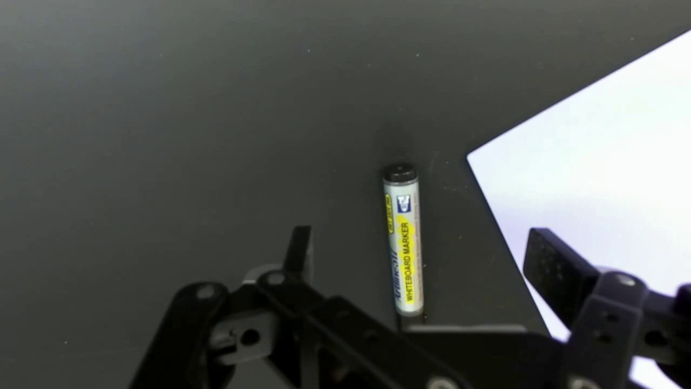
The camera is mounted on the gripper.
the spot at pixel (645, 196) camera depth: 0.240m.
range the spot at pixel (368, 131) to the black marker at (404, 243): 0.066m.
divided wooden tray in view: No.
